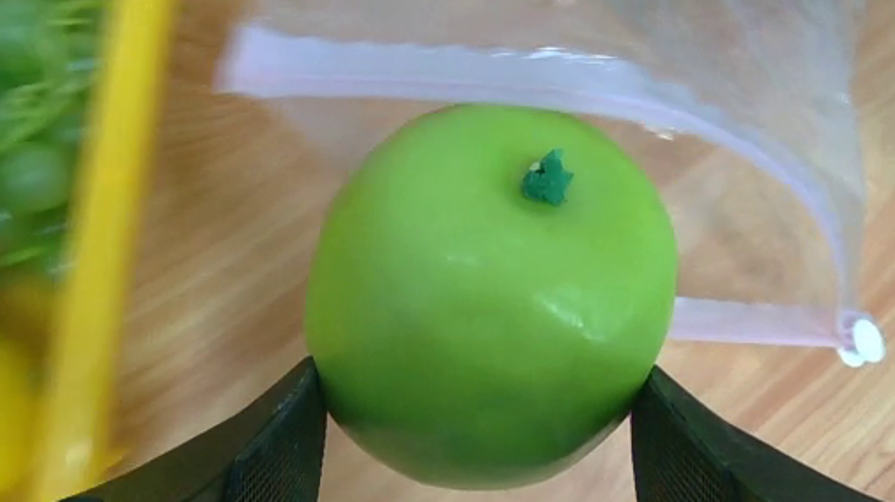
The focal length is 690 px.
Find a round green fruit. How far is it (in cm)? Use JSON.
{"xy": [494, 283], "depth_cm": 11.2}
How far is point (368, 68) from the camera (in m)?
0.245
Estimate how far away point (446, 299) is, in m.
0.112
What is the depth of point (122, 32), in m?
0.169
